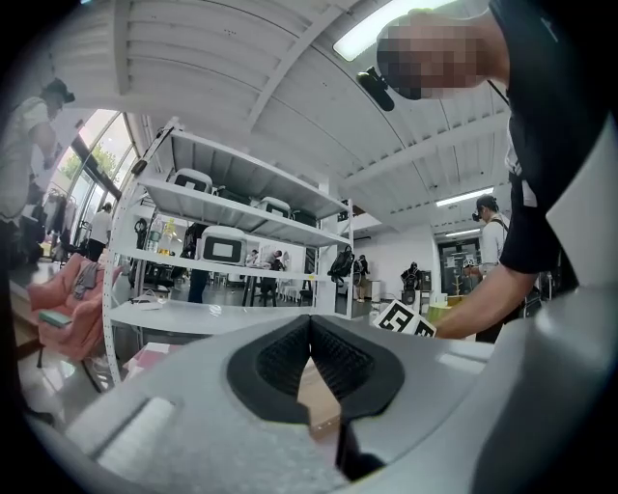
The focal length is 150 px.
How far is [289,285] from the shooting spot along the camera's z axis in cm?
440.7

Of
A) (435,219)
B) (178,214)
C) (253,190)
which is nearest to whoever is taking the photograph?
(178,214)

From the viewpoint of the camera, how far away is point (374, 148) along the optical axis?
6.424 feet

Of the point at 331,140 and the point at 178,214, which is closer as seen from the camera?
the point at 178,214

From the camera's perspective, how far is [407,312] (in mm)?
206

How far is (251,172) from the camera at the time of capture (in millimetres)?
1211

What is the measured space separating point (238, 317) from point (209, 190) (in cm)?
107.7

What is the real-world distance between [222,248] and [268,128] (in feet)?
6.328

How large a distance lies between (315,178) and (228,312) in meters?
2.394

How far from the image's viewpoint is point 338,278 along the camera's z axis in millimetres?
1459

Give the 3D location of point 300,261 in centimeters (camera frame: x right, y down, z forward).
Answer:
(-26.3, 54.0, 465.7)

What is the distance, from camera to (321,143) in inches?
78.94

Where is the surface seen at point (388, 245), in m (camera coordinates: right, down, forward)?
(2.851, 0.011, 4.835)

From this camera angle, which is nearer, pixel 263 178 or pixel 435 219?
pixel 263 178

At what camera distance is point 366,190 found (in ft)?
9.998

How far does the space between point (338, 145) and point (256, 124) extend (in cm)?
127.4

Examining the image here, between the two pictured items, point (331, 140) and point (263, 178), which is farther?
point (331, 140)

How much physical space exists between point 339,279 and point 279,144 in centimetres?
210.1

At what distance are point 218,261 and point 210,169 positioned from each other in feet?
3.121

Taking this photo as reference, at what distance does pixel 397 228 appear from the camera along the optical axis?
14.530 feet

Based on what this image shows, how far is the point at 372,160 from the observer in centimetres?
222.7

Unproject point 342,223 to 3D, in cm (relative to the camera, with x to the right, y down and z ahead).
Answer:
(129.2, -85.1, 552.3)

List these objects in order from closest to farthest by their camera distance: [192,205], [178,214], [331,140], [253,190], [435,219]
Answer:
[192,205] → [178,214] → [253,190] → [331,140] → [435,219]
